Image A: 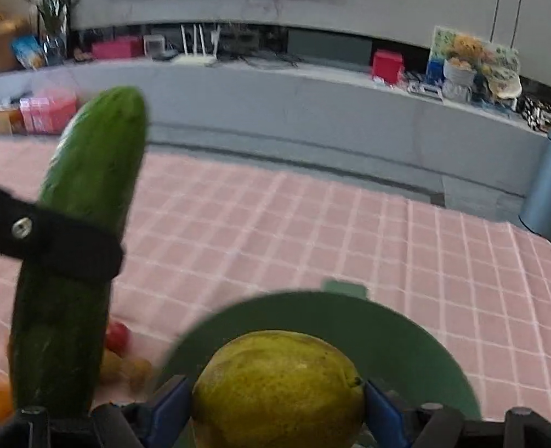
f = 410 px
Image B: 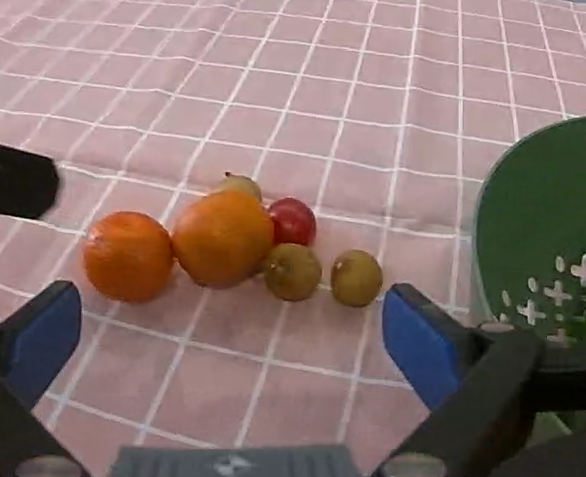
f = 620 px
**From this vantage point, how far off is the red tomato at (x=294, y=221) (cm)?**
Roughly 30.8 cm.

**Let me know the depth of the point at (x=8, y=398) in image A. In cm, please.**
It's about 23.6 cm away.

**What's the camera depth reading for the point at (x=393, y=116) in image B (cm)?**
That's 40.6 cm.

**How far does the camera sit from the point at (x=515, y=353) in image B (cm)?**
It's 9.2 cm away.

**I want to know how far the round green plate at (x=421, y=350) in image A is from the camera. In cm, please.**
Its depth is about 24.8 cm.

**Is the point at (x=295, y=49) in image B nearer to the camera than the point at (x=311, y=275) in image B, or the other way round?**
The point at (x=311, y=275) in image B.

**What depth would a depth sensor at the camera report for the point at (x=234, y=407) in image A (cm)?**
About 10.8 cm.

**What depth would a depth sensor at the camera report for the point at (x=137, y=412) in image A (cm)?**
The point at (x=137, y=412) in image A sits about 8.8 cm away.

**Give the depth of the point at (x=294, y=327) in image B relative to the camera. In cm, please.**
28.8 cm, roughly.

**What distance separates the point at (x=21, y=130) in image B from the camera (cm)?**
That's 39.1 cm.

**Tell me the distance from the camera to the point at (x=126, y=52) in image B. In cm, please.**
It's about 46.4 cm away.

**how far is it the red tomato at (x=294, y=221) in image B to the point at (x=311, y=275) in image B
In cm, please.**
That's roughly 3.2 cm.

